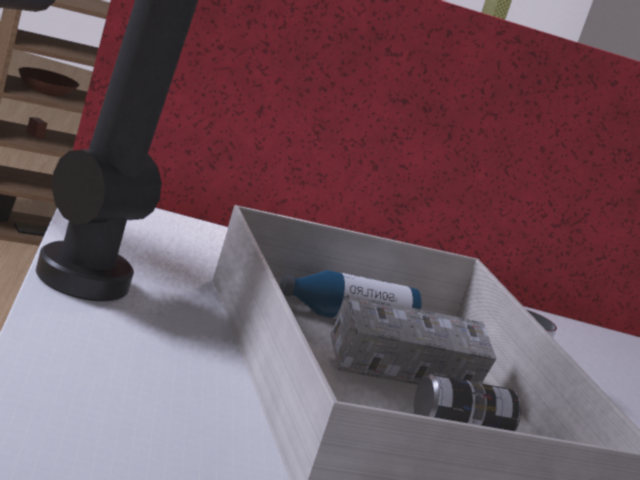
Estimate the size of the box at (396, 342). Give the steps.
Actual span ≈ 22.3 cm
Endpoints: (331, 330), (493, 362)
Span in the image = √((493 − 331)² + (362 − 330)²) = 165 px
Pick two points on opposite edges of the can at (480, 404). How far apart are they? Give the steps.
Actual span ≈ 13.2 cm
Endpoints: (416, 393), (520, 411)
Span in the image = √((520 − 416)² + (411 − 393)²) = 106 px
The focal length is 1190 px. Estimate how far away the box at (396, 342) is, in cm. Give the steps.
Depth = focal length × actual span ÷ span in the image = 1190 × 22.3 ÷ 165 = 160.8 cm
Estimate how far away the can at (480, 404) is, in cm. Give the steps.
Depth = focal length × actual span ÷ span in the image = 1190 × 13.2 ÷ 106 = 148.2 cm
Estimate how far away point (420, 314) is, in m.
1.620
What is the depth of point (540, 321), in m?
1.779
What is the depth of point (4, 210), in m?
3.544
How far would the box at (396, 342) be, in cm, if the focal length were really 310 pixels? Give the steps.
Depth = focal length × actual span ÷ span in the image = 310 × 22.3 ÷ 165 = 41.9 cm
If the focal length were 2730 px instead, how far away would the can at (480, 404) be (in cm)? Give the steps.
Depth = focal length × actual span ÷ span in the image = 2730 × 13.2 ÷ 106 = 340.0 cm
